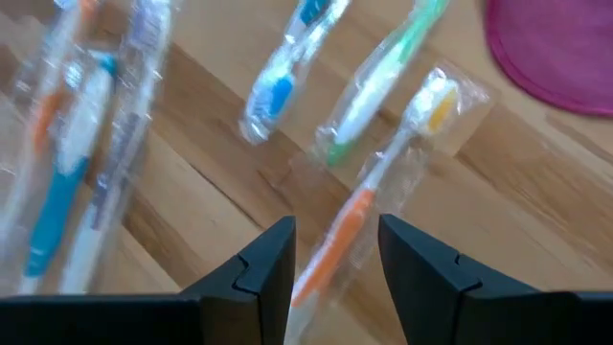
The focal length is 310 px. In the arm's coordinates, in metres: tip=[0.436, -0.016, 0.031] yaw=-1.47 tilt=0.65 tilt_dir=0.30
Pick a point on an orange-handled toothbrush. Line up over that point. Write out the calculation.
Orange-handled toothbrush: pixel (369, 195)
Going straight down, the gripper lands at: (347, 231)
Gap right in the image ≈ 0.011 m
Gap up in the image ≈ 0.017 m
Image right, in the arm's axes = (cos(yaw), sin(yaw)) = (cos(-1.47), sin(-1.47)) = (0.101, -0.995)
Image up, in the arm's axes = (-sin(yaw), cos(yaw)) = (0.995, 0.101)
Move = gap right × image right + gap up × image up = 0.011 × (0.101, -0.995) + 0.017 × (0.995, 0.101) = (0.018, -0.009) m
Goal = tip + move = (0.436, -0.016) + (0.018, -0.009) = (0.454, -0.025) m
Distance to move = √(0.018² + (-0.009)²) = 0.02012 m
Already lined up (within 0.02 m)? 0.02012 ≥ 0.02, so no
